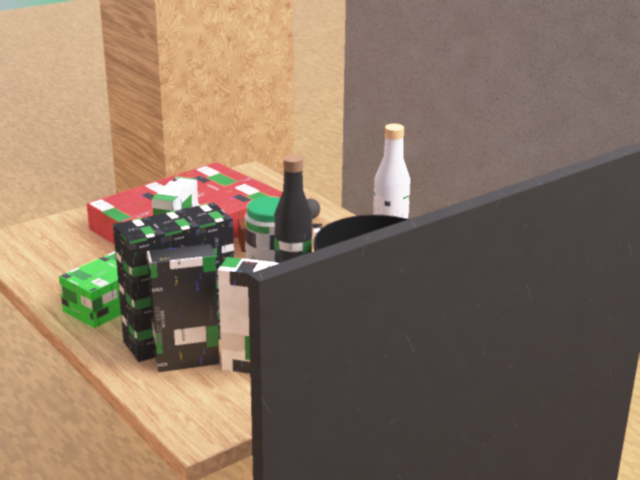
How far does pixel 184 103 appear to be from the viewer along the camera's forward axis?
2934 mm

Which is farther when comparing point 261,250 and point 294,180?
point 261,250

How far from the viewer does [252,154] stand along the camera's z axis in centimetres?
315.3

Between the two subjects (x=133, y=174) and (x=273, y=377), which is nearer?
(x=273, y=377)

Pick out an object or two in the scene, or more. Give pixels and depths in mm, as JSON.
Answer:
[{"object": "bottle", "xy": [292, 214], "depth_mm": 1574}]

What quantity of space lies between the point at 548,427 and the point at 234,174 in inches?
32.82

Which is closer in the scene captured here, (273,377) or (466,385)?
(273,377)

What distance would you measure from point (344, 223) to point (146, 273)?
1.211ft

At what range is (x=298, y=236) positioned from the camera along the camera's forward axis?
158.7 centimetres

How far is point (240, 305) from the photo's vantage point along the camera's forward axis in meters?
1.40

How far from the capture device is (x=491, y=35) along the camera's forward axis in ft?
6.10

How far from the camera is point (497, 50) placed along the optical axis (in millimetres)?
1857

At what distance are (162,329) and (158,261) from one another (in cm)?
10.6

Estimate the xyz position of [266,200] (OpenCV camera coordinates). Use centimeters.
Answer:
(-9.0, -6.6, 170.8)

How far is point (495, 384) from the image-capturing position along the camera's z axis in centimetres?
127.4

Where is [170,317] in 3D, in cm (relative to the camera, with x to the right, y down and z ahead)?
(-20.7, 10.7, 141.1)

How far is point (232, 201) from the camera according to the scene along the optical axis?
184.6 cm

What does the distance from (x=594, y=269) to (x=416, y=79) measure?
2.746ft
